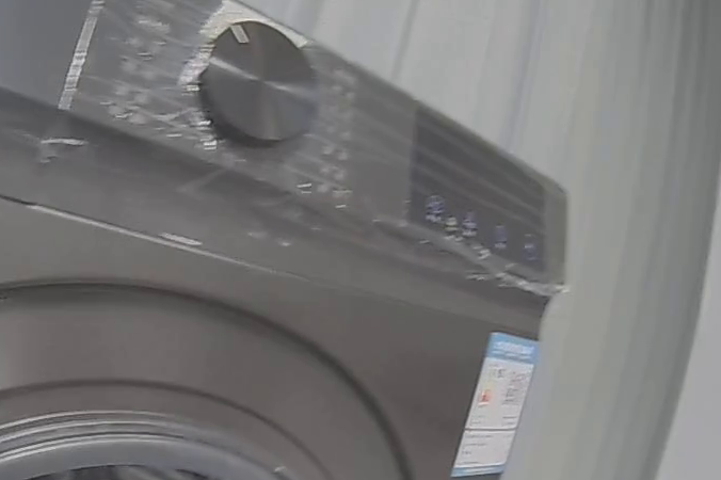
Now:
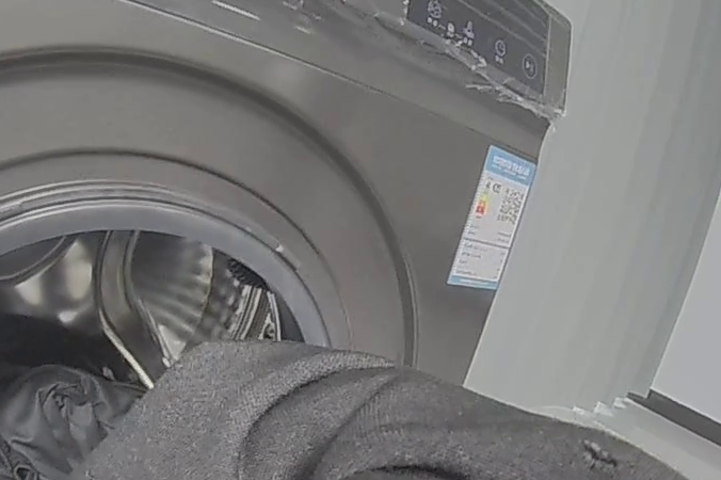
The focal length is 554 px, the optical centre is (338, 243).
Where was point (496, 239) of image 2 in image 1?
[500, 424]
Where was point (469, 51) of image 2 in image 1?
[471, 243]
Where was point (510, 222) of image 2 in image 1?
[514, 404]
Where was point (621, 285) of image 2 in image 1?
[613, 406]
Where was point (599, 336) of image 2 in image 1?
[595, 459]
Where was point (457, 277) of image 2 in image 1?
[461, 468]
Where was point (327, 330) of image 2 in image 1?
out of view
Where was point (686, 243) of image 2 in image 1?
[674, 355]
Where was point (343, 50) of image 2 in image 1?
[342, 259]
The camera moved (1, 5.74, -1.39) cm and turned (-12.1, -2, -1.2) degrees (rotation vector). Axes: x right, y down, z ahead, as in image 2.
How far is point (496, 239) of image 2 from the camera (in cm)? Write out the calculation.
In image 1: (500, 424)
Lens distortion: too large to triangulate
Estimated depth ≈ 44.5 cm
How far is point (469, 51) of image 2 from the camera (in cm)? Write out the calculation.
In image 1: (471, 243)
Lens distortion: too large to triangulate
Estimated depth ≈ 35.9 cm
